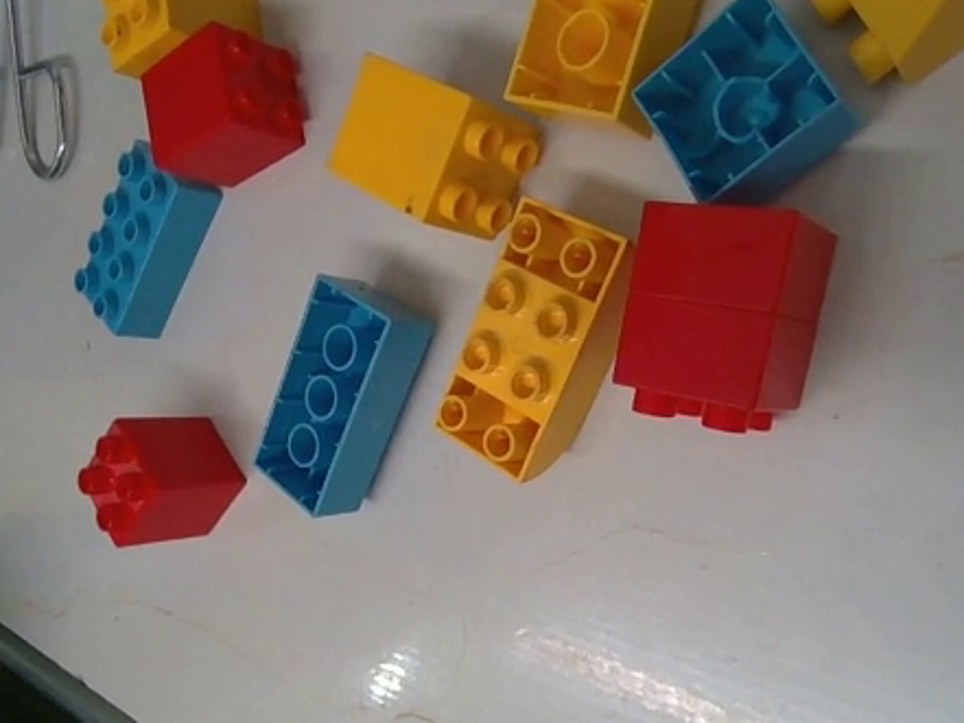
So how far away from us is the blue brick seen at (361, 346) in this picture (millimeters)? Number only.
242
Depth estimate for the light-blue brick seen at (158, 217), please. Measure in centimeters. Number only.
29.6
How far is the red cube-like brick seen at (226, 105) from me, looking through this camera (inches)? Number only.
10.0
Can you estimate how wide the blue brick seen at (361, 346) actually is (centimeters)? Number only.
3.8
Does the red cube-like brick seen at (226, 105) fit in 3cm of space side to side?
no
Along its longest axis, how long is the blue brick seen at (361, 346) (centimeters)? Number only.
6.6
